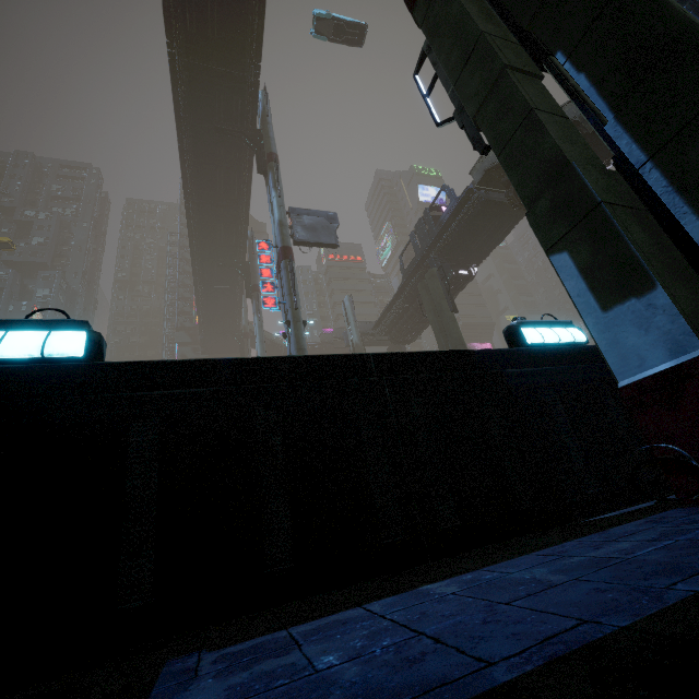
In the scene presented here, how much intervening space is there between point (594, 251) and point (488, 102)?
304 centimetres

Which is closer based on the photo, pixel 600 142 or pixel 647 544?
pixel 647 544

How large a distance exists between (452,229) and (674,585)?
1041 inches

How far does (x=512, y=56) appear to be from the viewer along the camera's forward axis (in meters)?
5.08

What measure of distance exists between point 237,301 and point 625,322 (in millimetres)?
48070

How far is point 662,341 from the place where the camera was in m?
3.20

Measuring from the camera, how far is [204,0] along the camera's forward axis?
20641mm

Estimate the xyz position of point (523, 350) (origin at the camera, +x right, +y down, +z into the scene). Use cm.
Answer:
(227, 1, 455)

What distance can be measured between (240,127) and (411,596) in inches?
1280

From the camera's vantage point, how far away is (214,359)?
10.6 feet

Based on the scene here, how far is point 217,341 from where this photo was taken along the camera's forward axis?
55.3 m

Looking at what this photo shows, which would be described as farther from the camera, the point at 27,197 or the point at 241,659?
the point at 27,197

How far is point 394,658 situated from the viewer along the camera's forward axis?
47.3 inches

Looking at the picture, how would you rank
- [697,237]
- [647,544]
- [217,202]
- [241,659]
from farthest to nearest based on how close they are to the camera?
[217,202] → [697,237] → [647,544] → [241,659]

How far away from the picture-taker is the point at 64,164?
7069 centimetres

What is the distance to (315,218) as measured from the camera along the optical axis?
84.1 feet

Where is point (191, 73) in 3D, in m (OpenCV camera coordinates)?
(-10.69, -18.68, 23.67)

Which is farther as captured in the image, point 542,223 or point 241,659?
point 542,223

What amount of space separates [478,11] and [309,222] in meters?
20.6

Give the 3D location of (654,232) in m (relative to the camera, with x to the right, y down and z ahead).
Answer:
(3.24, -1.25, 3.71)

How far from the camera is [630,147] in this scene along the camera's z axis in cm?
340

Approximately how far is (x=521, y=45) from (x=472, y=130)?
1.19 meters

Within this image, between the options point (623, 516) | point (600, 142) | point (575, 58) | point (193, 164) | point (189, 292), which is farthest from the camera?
point (189, 292)
